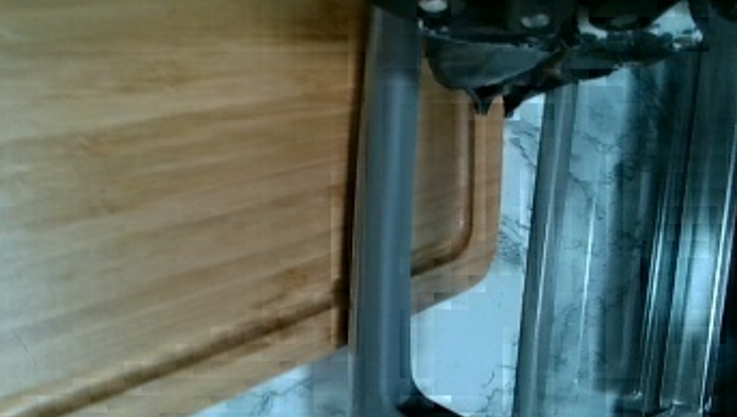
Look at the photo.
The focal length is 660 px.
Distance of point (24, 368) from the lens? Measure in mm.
Maybe 162 millimetres.
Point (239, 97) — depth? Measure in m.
Its depth is about 0.187 metres.
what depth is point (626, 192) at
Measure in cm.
I'd say 32.8 centimetres.
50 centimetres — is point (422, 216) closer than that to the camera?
Yes
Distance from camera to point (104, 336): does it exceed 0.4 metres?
No
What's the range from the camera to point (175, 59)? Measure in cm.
Roughly 17.5 centimetres from the viewpoint.
